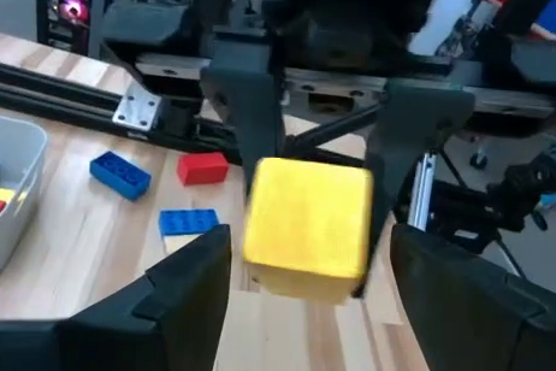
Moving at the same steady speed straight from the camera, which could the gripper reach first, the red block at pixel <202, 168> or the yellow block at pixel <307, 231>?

the yellow block

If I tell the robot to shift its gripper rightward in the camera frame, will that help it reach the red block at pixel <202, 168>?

no

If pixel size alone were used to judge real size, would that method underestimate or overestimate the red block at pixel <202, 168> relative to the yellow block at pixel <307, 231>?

underestimate

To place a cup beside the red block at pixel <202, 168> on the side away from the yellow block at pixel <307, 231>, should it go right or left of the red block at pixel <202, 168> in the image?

left

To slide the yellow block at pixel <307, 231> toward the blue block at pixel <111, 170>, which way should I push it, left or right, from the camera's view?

left

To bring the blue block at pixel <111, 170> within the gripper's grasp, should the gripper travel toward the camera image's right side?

no

